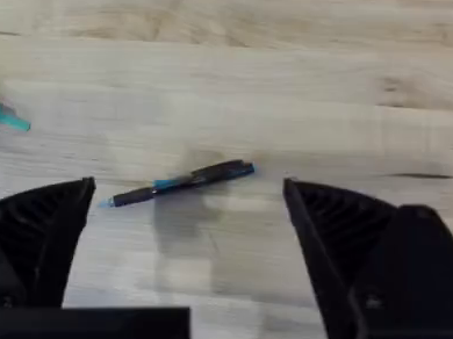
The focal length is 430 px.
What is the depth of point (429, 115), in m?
0.368
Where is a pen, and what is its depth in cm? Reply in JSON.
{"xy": [235, 168], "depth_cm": 37.1}
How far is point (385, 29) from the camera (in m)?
0.377
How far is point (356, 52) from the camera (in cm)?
37.9
